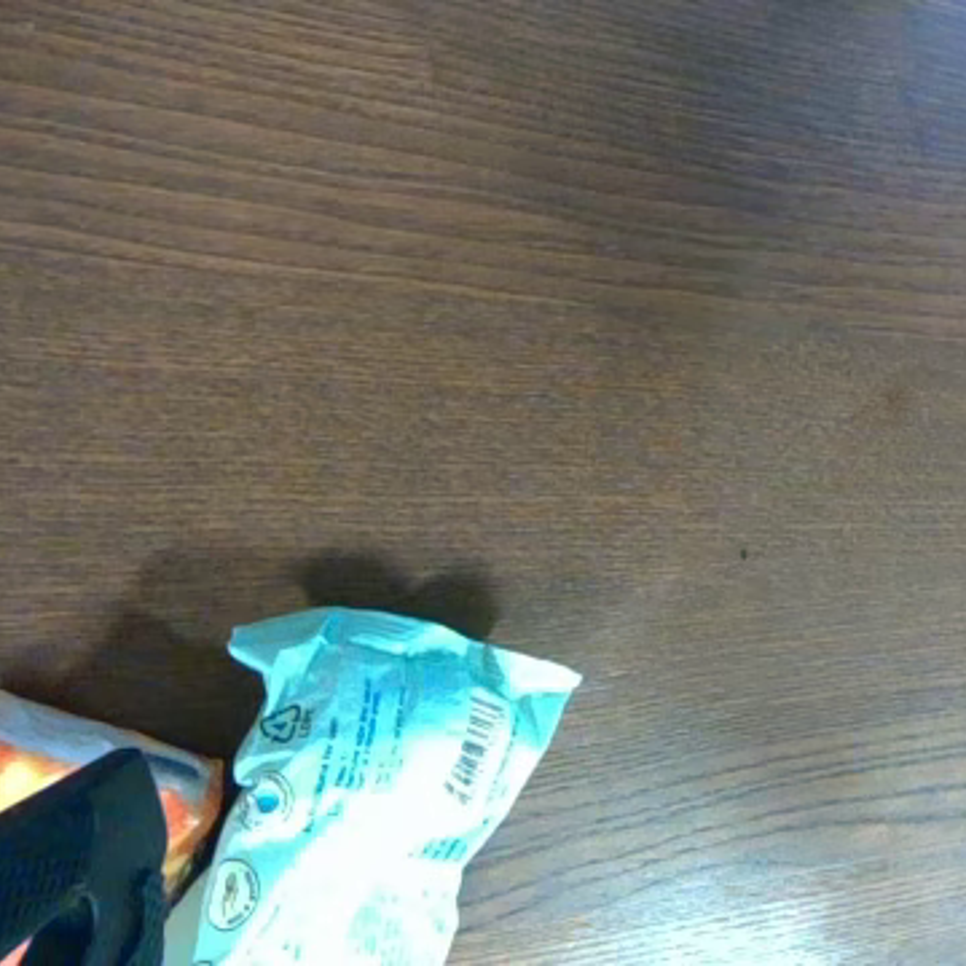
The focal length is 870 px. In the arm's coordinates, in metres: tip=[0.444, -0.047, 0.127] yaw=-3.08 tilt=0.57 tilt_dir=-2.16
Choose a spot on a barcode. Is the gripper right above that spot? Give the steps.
Barcode: pixel (484, 712)
Where the gripper would land: (413, 622)
Error right in the image ≈ 0.015 m
Error up in the image ≈ -0.020 m
Image right, in the arm's axes = (cos(yaw), sin(yaw)) = (cos(-3.08), sin(-3.08)) = (-0.998, -0.062)
Image up, in the arm's axes = (-sin(yaw), cos(yaw)) = (0.062, -0.998)
Move = error right × image right + error up × image up = 0.015 × (-0.998, -0.062) + (-0.020) × (0.062, -0.998) = (-0.016, 0.019) m
Target = tip + move = (0.444, -0.047) + (-0.016, 0.019) = (0.428, -0.028) m
Distance to move = √((-0.016)² + 0.019²) = 0.025 m
Lined up (within 0.02 m)? 0.025 ≥ 0.02, so no
